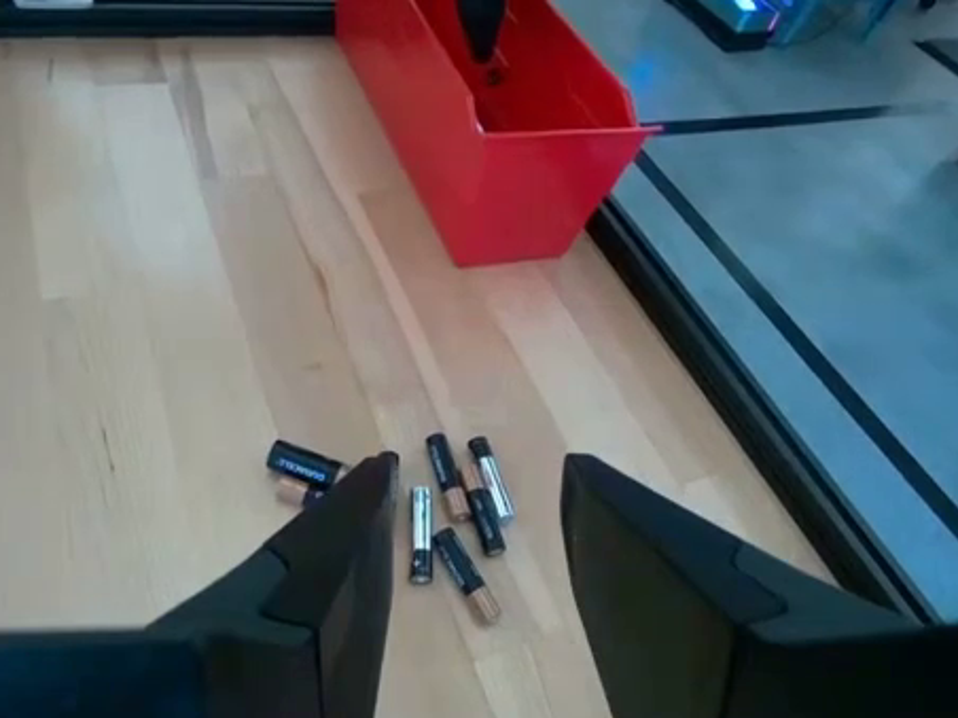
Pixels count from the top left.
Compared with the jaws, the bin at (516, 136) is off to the right.
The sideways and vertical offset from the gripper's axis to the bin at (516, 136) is 4 cm right and 5 cm up.
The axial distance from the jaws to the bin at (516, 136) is 27 cm.
